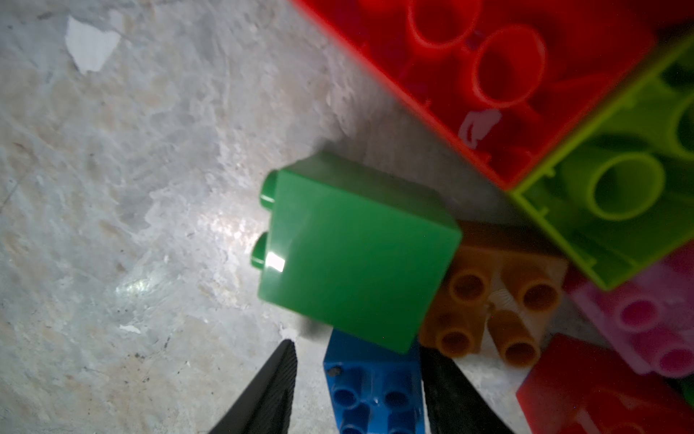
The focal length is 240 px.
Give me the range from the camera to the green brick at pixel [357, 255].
5 cm.

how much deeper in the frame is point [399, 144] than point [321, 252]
2 cm.

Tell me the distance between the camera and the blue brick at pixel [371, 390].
8 cm.

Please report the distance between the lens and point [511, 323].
6 cm.

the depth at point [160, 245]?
10 cm.

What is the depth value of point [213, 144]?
8 cm.

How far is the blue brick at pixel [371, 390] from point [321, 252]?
5 cm.

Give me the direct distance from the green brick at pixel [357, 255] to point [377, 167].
3 cm.

